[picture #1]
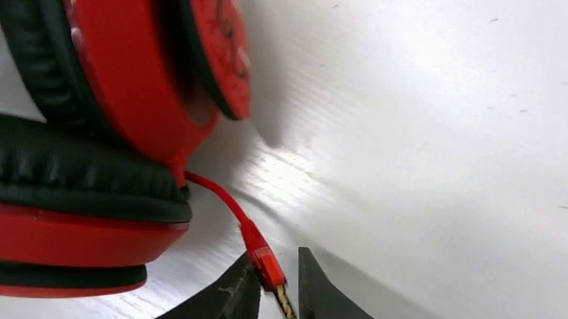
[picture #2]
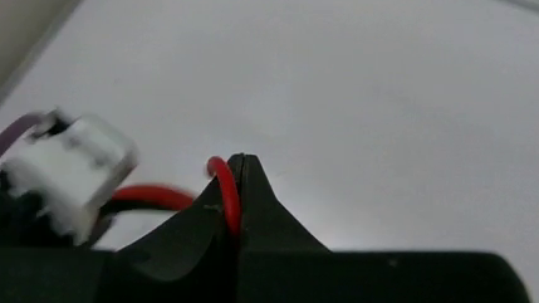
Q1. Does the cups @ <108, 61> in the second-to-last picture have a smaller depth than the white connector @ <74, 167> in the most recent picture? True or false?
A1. true

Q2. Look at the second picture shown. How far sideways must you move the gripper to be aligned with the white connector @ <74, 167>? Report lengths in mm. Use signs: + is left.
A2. 103

